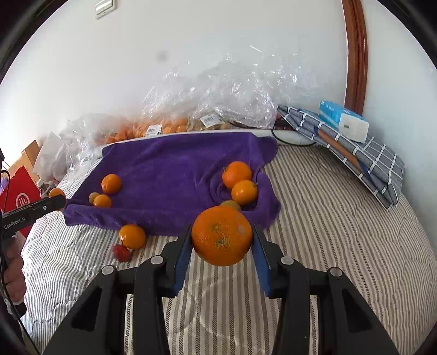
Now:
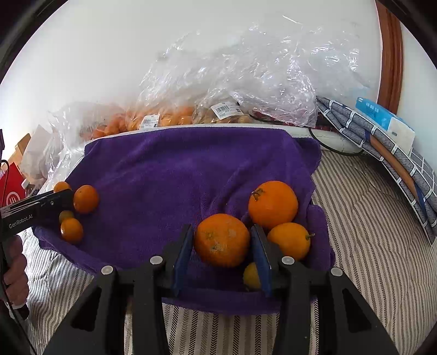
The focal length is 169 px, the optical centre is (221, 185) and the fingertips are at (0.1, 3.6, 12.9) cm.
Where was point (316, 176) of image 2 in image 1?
[274, 162]
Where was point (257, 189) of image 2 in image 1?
[226, 166]
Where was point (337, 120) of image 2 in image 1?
[294, 122]
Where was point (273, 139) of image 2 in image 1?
[242, 139]
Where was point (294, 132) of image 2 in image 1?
[259, 133]
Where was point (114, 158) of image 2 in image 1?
[130, 156]
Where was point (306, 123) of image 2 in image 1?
[266, 126]
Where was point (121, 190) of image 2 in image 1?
[138, 177]
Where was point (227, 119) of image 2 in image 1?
[212, 127]
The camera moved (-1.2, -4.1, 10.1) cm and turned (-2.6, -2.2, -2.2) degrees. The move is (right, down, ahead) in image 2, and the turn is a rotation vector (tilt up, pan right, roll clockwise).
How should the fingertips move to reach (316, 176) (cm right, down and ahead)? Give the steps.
In image 1: (274, 162)
Lens distortion: too large to triangulate
Estimated depth ≈ 19.8 cm
Right of the camera ≈ 12.5 cm
Down from the camera ≈ -1.3 cm
Offset = (right, down, depth) - fingertips = (12.5, -1.3, 19.8) - (0.1, 3.6, 12.9) = (12.4, -4.9, 6.9) cm
Between the fingers? no
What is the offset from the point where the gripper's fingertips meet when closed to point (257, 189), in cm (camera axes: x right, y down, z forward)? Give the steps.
In image 1: (226, 166)
Lens distortion: small
Without the rotation = (226, 166) rotated by (2.6, 2.2, 2.2) degrees = (233, 158)
Disparity in y = 158 - 189 = -31 px
Pixels from centre = 158 - 185 = -27 px
Depth = (focal length × move down - pixels from centre × move ahead) / disparity = (169 × (-4.1) - (-27) × 10.1) / (-31) = (-692.9 - (-272.7)) / (-31) = -420.2 / (-31) = 13.6 cm
Right of the camera = (x - centre x) × depth / focal length = (257 - 221) × 13.6 / 169 = 2.9 cm
Down from the camera = (y - centre y) × depth / focal length = (189 - 185) × 13.6 / 169 = 0.3 cm
Offset = (right, down, depth) - fingertips = (2.9, 0.3, 13.6) - (0.1, 3.6, 12.9) = (2.8, -3.3, 0.7) cm
Between the fingers? no
